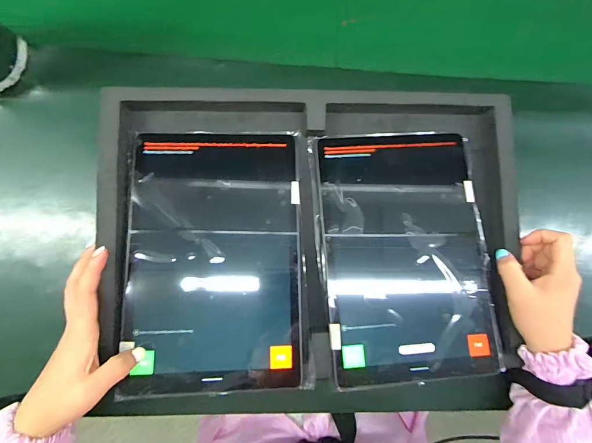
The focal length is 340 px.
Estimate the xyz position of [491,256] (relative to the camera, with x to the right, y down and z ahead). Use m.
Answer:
(0.207, 0.036, 0.354)

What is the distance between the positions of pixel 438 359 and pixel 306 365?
0.429 feet

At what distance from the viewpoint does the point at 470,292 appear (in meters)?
0.34

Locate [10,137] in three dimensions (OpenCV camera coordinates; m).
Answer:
(-0.306, -0.091, 0.360)

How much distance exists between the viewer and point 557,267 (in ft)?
1.05

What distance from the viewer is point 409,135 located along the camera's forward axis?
0.39 meters

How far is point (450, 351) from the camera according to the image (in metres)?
0.33

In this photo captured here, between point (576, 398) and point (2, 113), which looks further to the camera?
point (2, 113)

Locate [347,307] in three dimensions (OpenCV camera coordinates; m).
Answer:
(0.052, 0.086, 0.334)

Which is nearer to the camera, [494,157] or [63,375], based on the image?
[63,375]

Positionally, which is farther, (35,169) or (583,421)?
(35,169)

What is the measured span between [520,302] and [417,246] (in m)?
0.11

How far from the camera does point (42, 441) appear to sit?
0.888 feet

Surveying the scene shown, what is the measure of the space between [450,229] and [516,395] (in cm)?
18.4

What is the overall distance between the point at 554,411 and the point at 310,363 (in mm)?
234

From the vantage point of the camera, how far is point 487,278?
34.9 cm

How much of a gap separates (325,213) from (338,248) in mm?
39

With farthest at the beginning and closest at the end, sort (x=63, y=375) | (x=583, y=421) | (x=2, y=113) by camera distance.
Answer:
(x=2, y=113)
(x=583, y=421)
(x=63, y=375)

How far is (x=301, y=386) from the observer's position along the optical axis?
0.32m

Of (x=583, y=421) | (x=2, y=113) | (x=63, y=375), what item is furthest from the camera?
(x=2, y=113)

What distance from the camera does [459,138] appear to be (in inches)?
14.69

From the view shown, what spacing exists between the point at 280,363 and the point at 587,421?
29.9cm

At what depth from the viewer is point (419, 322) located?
335 millimetres
